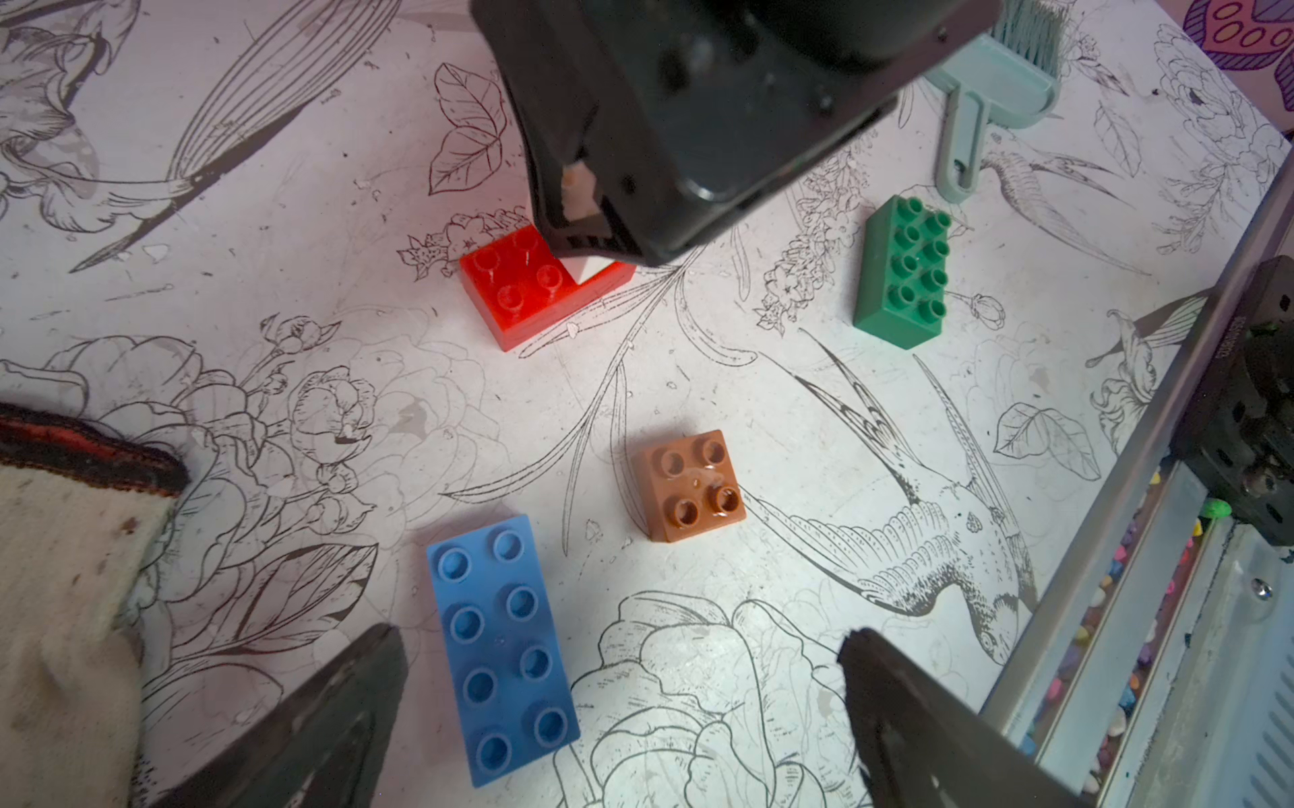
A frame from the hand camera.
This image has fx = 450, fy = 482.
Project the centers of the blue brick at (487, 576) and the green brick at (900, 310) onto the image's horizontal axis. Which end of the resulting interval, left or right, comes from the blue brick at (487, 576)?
Left
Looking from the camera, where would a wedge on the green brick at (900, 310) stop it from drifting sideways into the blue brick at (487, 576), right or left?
Left
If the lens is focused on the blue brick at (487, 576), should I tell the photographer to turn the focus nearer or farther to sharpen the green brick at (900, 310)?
Farther
